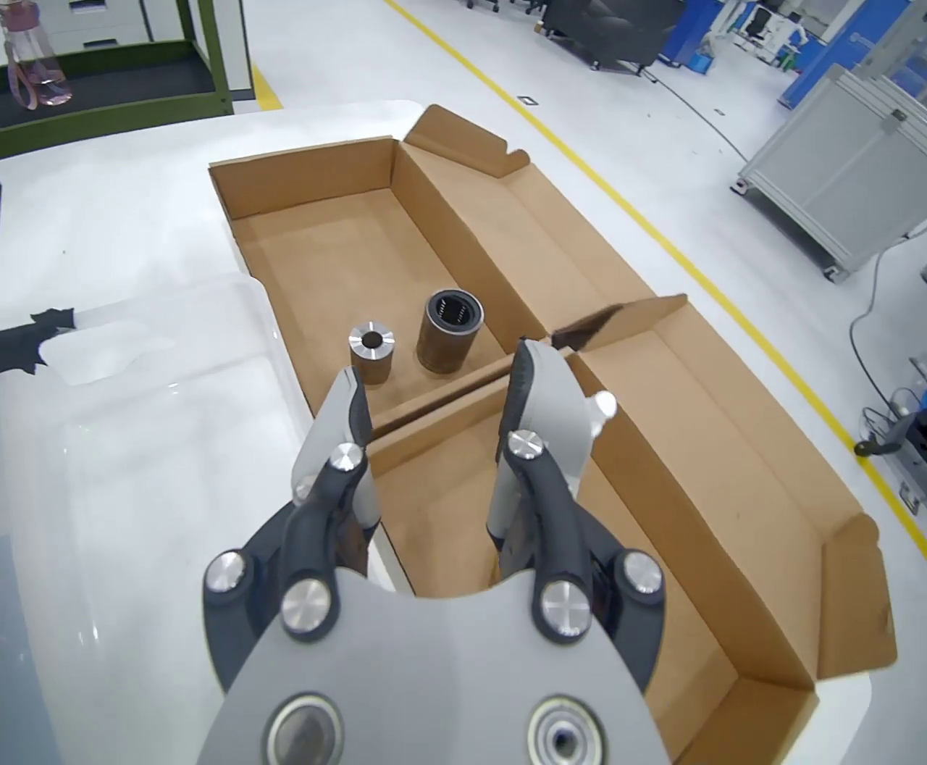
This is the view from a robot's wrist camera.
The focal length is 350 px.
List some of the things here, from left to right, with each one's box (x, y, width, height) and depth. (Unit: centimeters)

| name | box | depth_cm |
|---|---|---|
| clear plastic container | [0, 275, 311, 490] | 27.9 |
| green metal cart | [0, 0, 233, 159] | 75.9 |
| open cardboard box | [211, 106, 685, 659] | 25.4 |
| small metal cylinder | [348, 321, 47, 64] | 30.9 |
| small metal cylinder | [416, 289, 68, 86] | 33.4 |

